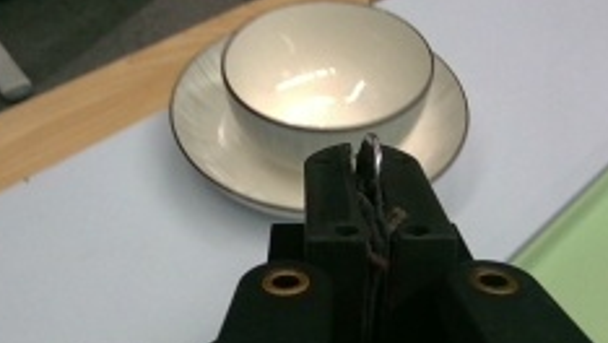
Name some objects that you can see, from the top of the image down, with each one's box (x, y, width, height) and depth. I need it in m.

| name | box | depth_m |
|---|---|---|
| white bowl | [221, 0, 213, 169] | 0.349 |
| white saucer | [169, 39, 299, 177] | 0.352 |

